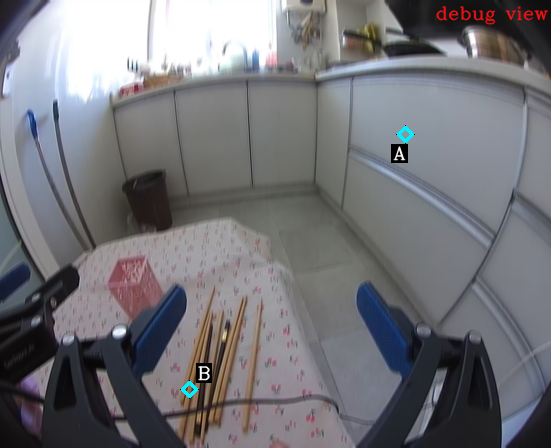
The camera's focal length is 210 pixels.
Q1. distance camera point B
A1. Approximately 8.8 inches

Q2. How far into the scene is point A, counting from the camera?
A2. Approximately 19.8 inches

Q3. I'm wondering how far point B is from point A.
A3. Approximately 30.9 inches

